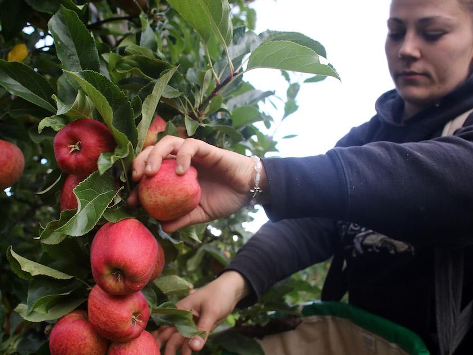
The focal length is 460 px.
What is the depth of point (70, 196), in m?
0.734
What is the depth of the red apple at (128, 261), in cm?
65.1
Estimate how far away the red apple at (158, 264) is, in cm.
77.8
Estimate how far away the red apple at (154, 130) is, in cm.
78.5
